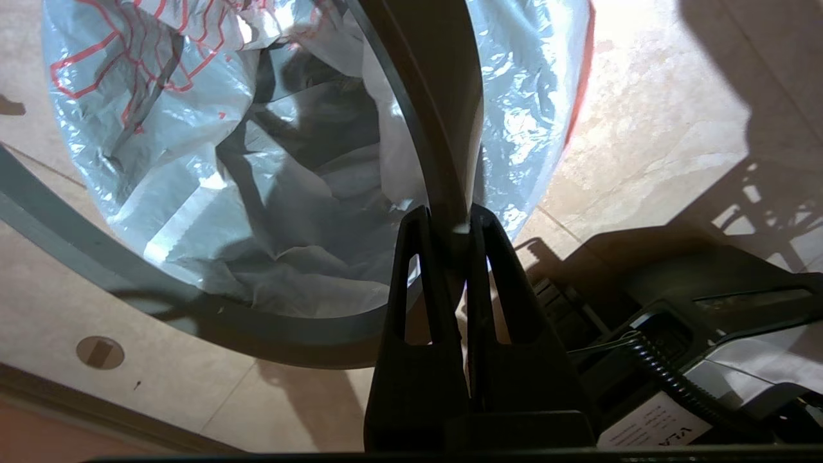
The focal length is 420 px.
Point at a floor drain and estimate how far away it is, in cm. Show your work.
Location: (100, 352)
Opposite edges: (76, 353), (124, 353)
Apparent size = 124 - 76 = 48 px
Real size ≈ 6.3 cm
Depth = focal length × real size / apparent size = 420 × 6.3 / 48 = 55.1 cm
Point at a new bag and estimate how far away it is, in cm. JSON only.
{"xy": [256, 192], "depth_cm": 27.8}
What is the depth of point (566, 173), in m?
0.54
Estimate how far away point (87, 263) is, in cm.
20.5
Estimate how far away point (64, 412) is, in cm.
58.0
